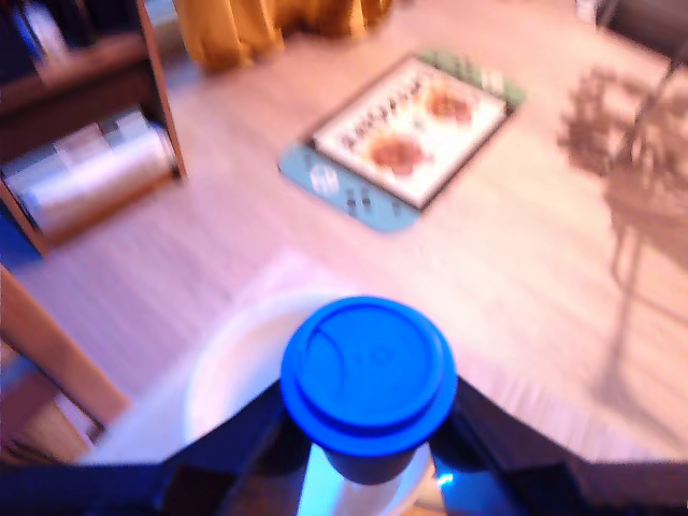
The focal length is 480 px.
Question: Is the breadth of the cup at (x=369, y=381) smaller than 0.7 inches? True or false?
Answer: false

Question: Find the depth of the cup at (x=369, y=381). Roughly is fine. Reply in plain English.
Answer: The z-distance from the camera to the cup at (x=369, y=381) is 4 inches.

